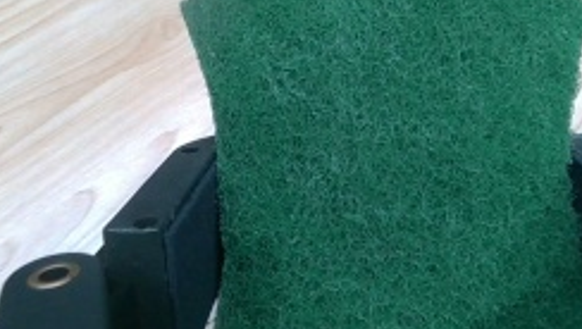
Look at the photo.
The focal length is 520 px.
> Depth reading at the point at [547, 261]? [cm]
7.2
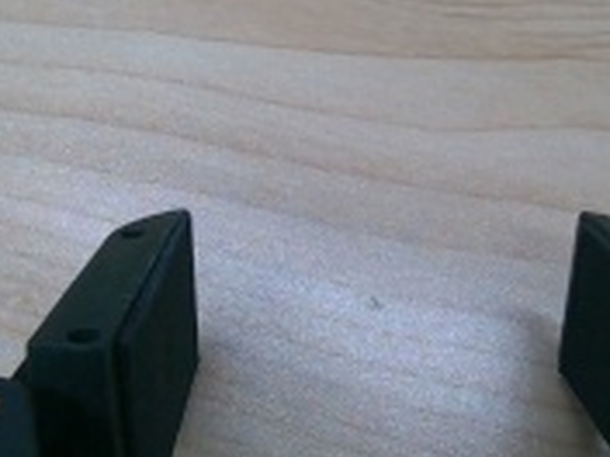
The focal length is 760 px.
> Depth reading at the point at [29, 275]? [cm]
11.3
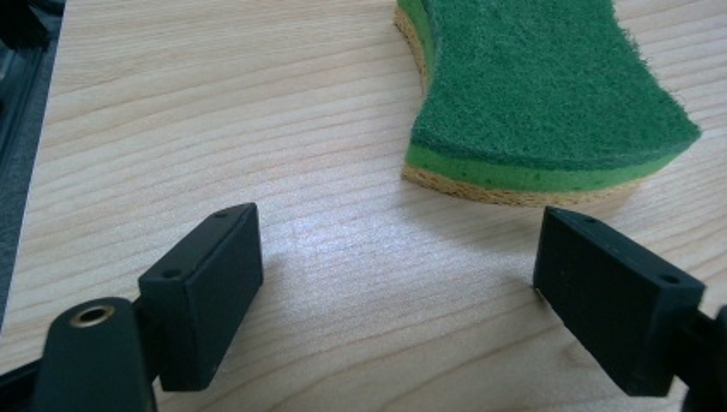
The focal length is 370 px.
> Depth reading at the point at [360, 52]? [cm]
15.0
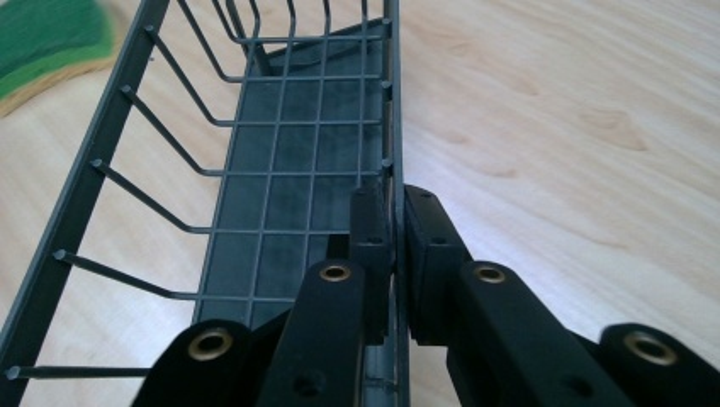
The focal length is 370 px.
> Depth reading at the point at [123, 229]? [cm]
20.6
